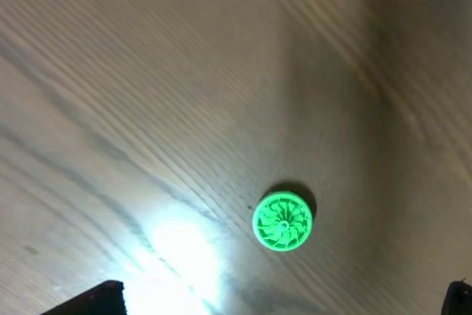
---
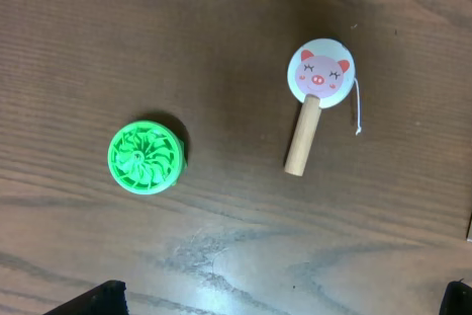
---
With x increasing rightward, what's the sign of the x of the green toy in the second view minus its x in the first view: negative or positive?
Negative.

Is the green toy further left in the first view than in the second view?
No.

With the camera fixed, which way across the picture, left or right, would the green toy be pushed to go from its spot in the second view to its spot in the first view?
Right.

